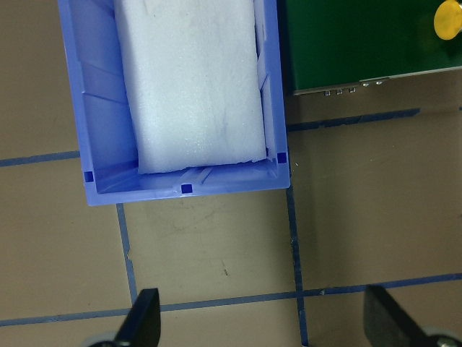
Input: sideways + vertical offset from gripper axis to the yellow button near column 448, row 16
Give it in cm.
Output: Shift 21.6 centimeters right and 20.4 centimeters up.
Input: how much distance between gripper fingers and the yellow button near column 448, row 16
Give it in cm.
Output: It's 36.5 centimeters.
